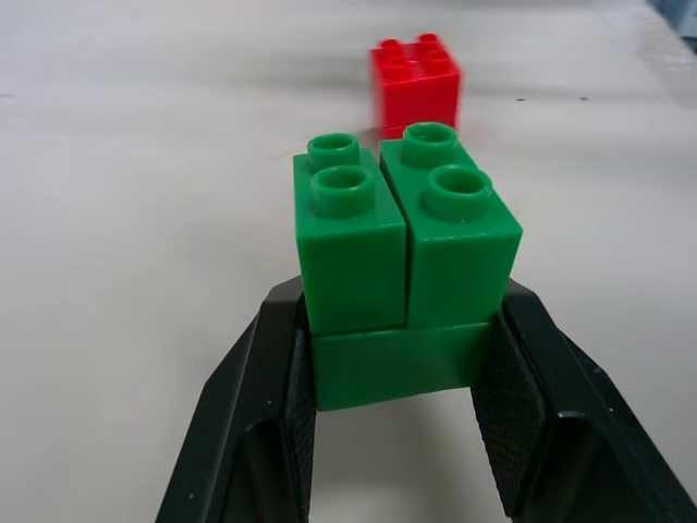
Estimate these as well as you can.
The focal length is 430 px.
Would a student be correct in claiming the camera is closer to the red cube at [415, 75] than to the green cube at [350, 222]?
No.
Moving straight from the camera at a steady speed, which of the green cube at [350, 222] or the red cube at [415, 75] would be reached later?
The red cube.
